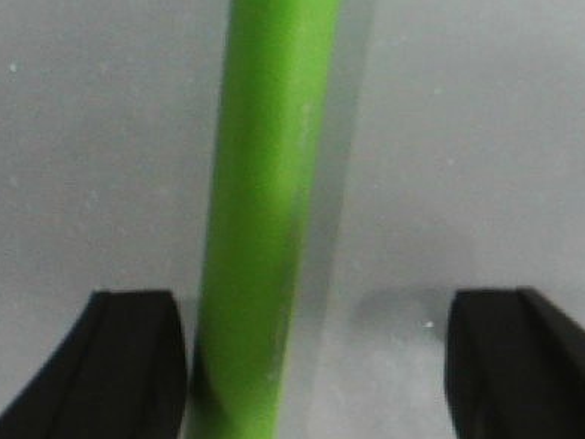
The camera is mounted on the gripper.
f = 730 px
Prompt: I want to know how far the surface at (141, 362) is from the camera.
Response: 0.095 meters

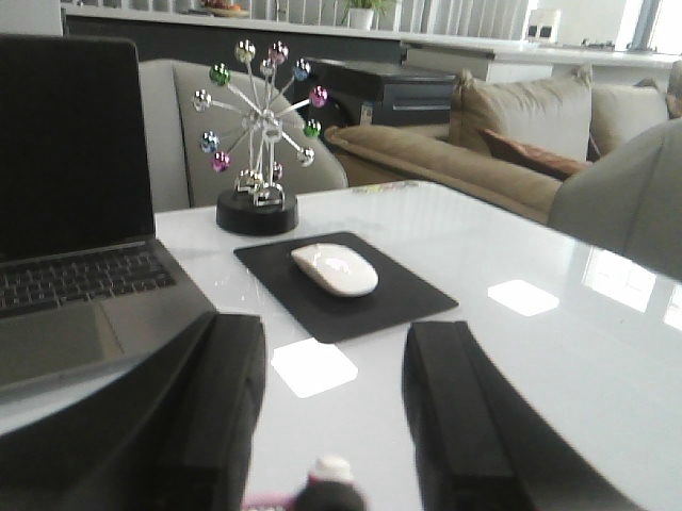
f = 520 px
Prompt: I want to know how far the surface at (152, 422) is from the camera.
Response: 0.075 meters

